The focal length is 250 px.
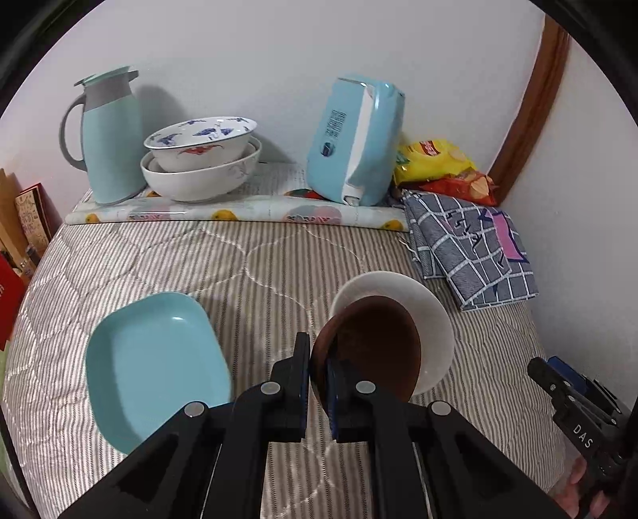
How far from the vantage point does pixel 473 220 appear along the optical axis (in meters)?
0.334

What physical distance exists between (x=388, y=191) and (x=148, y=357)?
0.452 metres

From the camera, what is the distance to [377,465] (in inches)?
1.73

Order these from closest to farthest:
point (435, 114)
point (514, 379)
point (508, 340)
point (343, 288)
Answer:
1. point (343, 288)
2. point (514, 379)
3. point (508, 340)
4. point (435, 114)

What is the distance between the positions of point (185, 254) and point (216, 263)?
0.047 meters

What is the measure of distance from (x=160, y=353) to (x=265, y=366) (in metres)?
0.105

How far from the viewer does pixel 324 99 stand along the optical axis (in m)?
0.366

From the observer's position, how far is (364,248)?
338mm

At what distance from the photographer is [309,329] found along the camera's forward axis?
0.826 feet

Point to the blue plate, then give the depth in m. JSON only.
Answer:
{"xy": [156, 367], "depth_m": 0.185}

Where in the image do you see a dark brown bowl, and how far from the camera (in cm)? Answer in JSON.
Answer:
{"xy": [371, 347], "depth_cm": 12.9}

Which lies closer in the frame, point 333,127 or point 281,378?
point 281,378

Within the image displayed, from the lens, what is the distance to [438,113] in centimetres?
38.5

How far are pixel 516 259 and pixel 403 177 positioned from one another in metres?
0.264

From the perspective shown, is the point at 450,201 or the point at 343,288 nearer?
the point at 343,288

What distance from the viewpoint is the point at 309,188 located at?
1.329 feet

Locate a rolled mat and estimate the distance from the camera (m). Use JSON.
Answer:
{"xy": [239, 212], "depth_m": 0.314}

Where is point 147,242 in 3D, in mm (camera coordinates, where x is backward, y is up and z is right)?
(-282, 49, -234)

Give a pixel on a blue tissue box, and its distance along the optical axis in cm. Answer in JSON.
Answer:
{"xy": [355, 140], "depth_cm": 29.4}

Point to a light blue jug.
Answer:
(108,136)

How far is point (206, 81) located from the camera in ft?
0.988

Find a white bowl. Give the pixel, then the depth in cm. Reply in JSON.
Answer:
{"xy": [435, 315], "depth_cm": 22.3}

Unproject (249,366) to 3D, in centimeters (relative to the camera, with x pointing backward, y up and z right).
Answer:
(-21.7, -8.5, -6.3)
